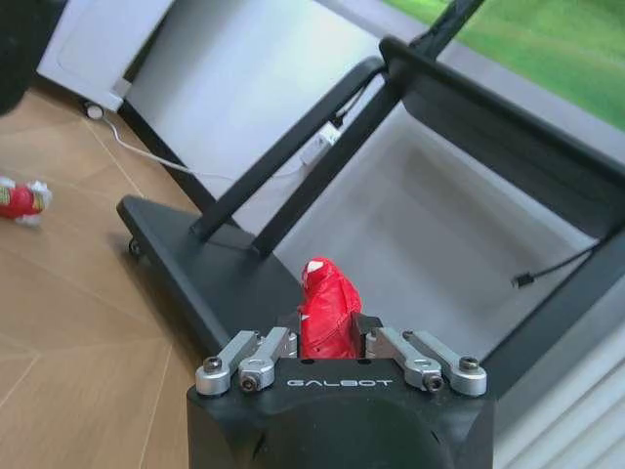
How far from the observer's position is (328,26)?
107.2 cm

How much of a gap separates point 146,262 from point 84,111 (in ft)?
2.31

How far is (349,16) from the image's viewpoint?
104.8 cm

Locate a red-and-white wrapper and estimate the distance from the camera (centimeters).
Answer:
(21, 200), 53.7 centimeters

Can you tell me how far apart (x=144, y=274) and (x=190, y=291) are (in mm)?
165

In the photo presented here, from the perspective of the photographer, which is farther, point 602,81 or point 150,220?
point 602,81

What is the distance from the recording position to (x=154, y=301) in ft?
2.09

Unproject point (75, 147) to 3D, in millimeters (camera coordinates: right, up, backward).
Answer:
(-558, 219, -911)

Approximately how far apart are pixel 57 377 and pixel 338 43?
3.302 ft

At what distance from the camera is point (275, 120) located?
1102mm

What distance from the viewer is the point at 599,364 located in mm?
591

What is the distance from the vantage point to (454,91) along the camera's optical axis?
604 mm

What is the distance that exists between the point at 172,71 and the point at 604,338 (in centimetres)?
139.3

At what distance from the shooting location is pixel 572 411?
59.0 centimetres

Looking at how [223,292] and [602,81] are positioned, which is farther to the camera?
[602,81]

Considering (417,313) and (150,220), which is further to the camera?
(417,313)

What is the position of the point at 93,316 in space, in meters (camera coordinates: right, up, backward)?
(-0.290, -0.105, -0.514)

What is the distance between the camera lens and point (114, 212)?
78.8cm
